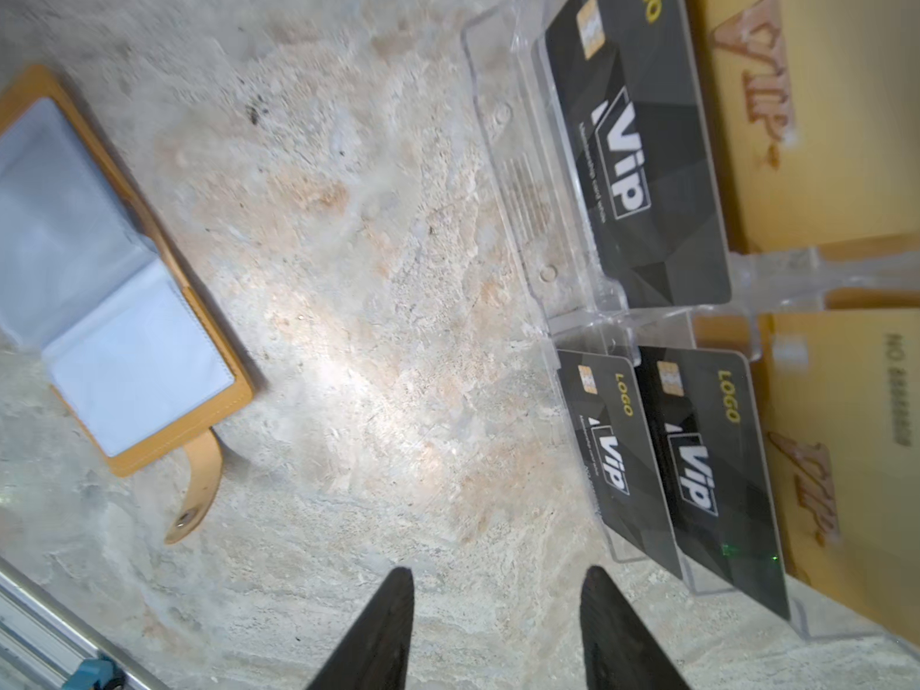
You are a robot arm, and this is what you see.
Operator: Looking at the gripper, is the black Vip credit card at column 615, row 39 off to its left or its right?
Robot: Right
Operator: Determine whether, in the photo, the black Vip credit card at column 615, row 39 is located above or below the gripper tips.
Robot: Above
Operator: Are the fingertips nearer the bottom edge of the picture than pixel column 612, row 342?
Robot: Yes
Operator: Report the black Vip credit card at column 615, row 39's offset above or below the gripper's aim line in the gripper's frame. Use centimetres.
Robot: 11.3 centimeters up
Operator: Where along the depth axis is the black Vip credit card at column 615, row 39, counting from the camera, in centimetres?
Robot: ~10.8 centimeters
